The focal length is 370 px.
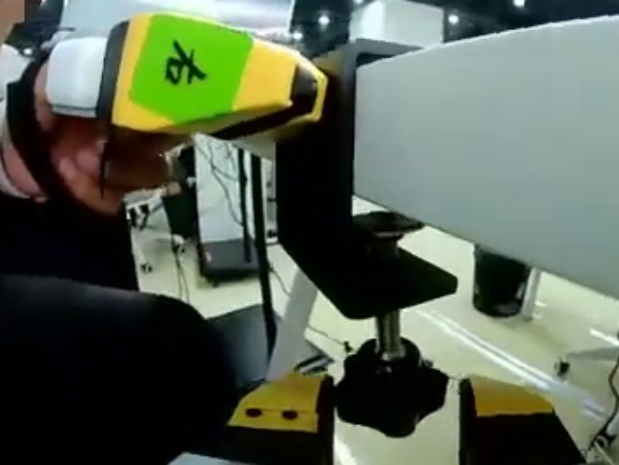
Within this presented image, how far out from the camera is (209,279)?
184.6cm

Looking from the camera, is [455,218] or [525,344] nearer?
[455,218]

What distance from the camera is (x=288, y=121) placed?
69mm

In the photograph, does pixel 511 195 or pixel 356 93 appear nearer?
pixel 511 195

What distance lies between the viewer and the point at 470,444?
2.65 inches

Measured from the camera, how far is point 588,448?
58.8 centimetres

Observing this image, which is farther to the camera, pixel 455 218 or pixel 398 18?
pixel 398 18

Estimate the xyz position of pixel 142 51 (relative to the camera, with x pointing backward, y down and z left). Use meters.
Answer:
(-0.066, -0.036, 0.038)

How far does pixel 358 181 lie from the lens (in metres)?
0.063

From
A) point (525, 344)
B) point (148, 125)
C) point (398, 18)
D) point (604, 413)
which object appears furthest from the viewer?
point (398, 18)

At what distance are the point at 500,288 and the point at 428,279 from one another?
140.1 cm

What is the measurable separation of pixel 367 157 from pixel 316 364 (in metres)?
1.025

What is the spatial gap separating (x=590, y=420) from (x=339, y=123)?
1.065 meters

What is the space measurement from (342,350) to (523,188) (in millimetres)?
1249

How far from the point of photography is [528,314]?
4.120ft

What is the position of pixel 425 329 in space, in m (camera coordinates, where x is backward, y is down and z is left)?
(-1.286, 0.362, -0.412)

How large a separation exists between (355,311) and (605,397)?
1130 mm

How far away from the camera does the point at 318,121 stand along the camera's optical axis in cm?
7.1

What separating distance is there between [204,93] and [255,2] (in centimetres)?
91.7

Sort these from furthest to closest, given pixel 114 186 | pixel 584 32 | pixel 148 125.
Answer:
1. pixel 114 186
2. pixel 148 125
3. pixel 584 32

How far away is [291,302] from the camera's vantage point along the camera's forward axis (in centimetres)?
79.4

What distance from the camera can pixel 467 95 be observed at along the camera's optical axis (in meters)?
0.036

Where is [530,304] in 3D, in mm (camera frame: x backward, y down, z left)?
(-1247, 303, -846)
